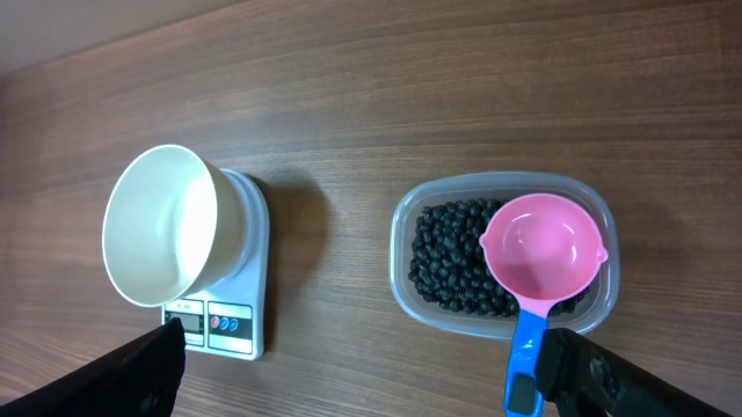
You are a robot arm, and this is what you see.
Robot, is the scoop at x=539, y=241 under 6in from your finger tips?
No

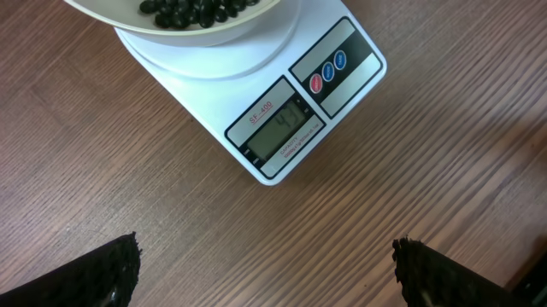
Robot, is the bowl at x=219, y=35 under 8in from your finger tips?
Yes

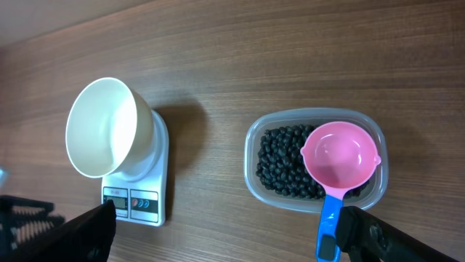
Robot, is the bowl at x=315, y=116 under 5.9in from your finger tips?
No

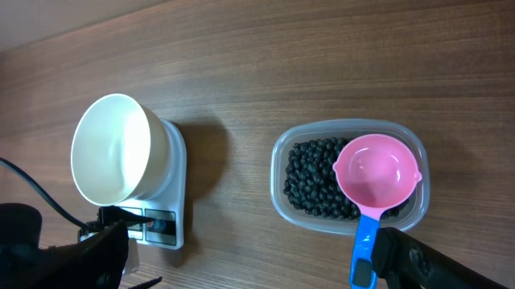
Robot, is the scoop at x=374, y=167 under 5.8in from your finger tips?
No

